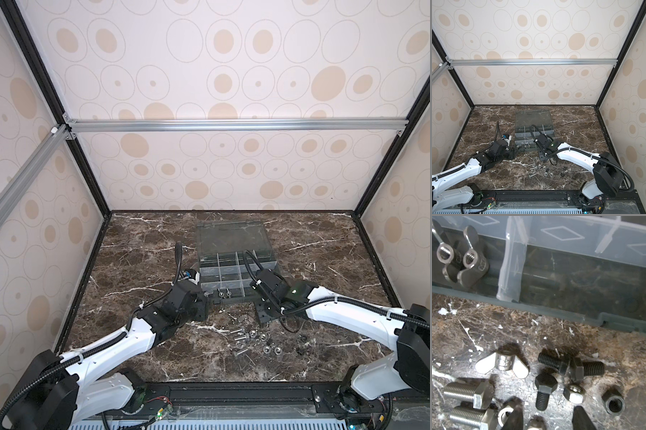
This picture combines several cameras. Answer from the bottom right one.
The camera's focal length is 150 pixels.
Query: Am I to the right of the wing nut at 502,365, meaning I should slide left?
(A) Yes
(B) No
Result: A
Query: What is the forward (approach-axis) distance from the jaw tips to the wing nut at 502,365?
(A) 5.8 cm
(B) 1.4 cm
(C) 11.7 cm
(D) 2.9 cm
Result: A
